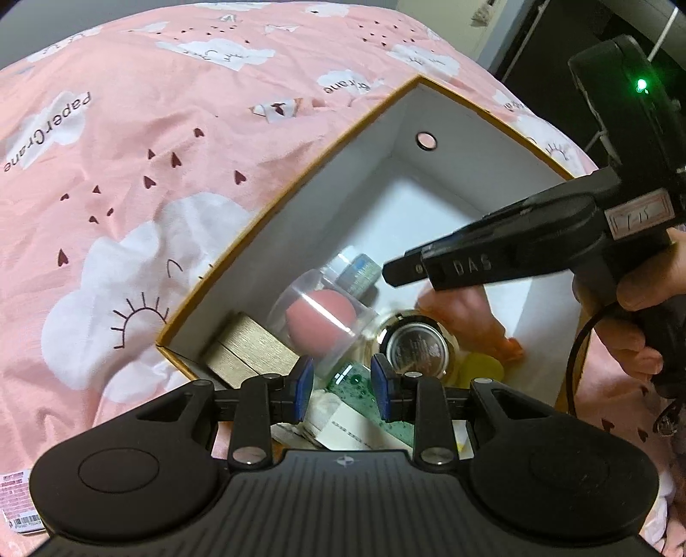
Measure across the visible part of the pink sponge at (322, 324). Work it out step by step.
Physical span ≈ 4.1 cm
Opposite edges: (299, 298), (338, 342)
Span in the image = √((338 − 299)² + (342 − 298)²) = 59 px
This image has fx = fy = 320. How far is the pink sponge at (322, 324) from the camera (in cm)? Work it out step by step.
Distance = focal length × physical span ÷ span in the image = 320 × 4.1 ÷ 59 = 22.2 cm
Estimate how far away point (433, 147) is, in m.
0.304
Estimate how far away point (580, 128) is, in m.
1.357
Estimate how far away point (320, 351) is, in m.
0.207
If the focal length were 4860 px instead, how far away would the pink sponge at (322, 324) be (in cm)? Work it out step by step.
Distance = focal length × physical span ÷ span in the image = 4860 × 4.1 ÷ 59 = 337.7 cm
